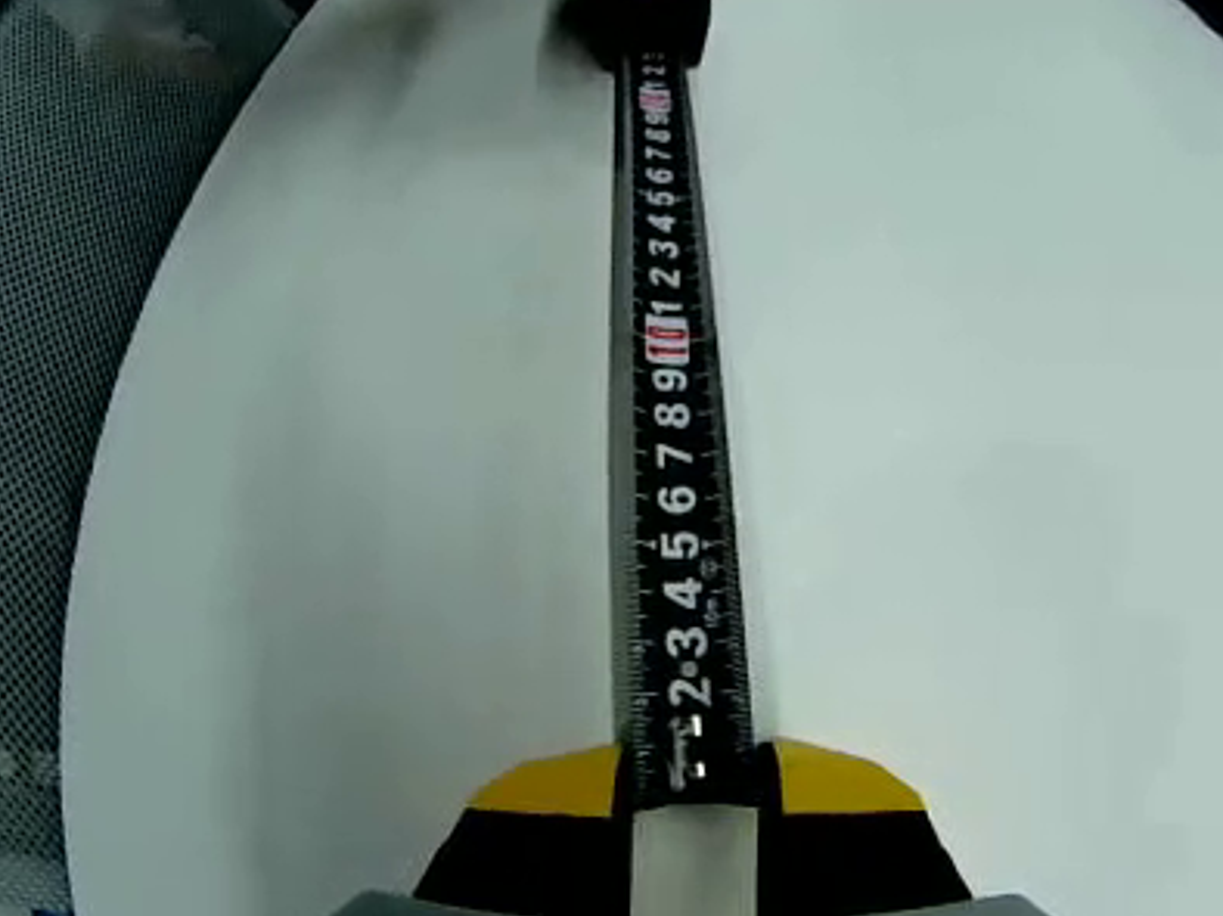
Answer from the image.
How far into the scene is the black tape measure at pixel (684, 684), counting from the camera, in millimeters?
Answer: Roughly 111 mm.
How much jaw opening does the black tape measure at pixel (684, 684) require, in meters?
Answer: Roughly 0.02 m.
